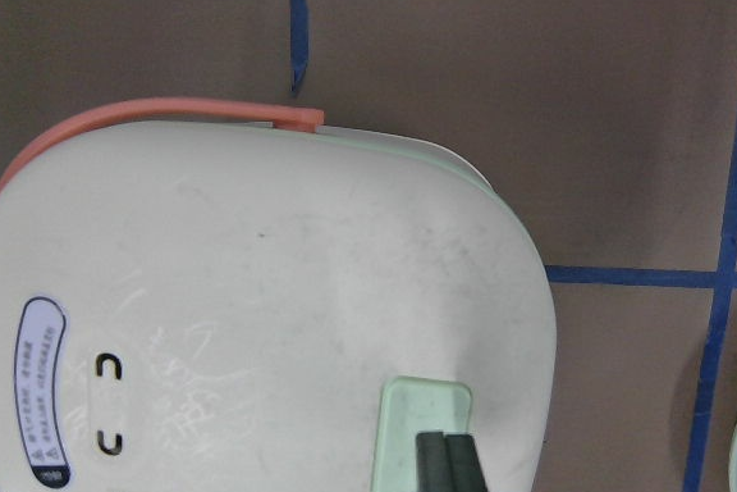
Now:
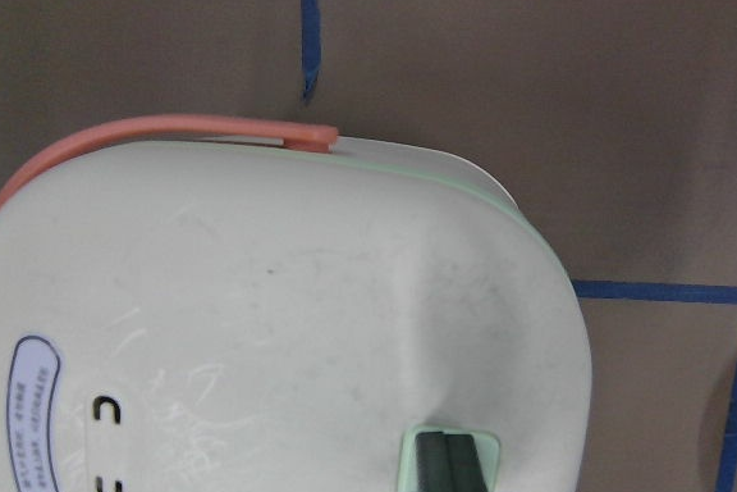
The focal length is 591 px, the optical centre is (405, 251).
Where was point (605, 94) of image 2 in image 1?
[578, 88]
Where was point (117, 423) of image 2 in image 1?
[118, 379]
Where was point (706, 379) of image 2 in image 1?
[676, 361]
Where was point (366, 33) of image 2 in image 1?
[352, 30]
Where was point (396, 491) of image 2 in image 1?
[376, 439]
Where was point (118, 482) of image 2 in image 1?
[118, 435]
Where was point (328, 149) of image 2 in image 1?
[315, 130]
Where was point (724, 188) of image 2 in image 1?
[690, 178]
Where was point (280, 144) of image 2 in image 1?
[270, 125]
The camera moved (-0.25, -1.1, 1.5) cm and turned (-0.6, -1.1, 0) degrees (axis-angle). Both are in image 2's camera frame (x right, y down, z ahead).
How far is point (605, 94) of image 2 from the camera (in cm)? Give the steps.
Match in image 1: (578, 88)
Lens distortion: small
With the camera's turn undone = (578, 88) rotated by (0.6, 1.1, 0) degrees = (591, 80)
Disparity in x = 591 − 605 = -14 px
Pixels from centre = 591 − 405 = 186 px
Depth = (focal length × move right − pixels from centre × move ahead) / disparity = (591 × (-0.25) − 186 × 1.5) / (-14) = (-147.75 − 279) / (-14) = -426.75 / (-14) = 30.5 cm
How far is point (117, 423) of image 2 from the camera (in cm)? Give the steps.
Match in image 1: (118, 379)
Lens distortion: small
With the camera's turn undone = (118, 379) rotated by (0.6, 1.1, 0) degrees = (133, 371)
Disparity in y = 371 − 423 = -52 px
Pixels from centre = 371 − 251 = 120 px
Depth = (focal length × move down − pixels from centre × move ahead) / disparity = (591 × (-1.1) − 120 × 1.5) / (-52) = (-650.1 − 180) / (-52) = -830.1 / (-52) = 16.0 cm
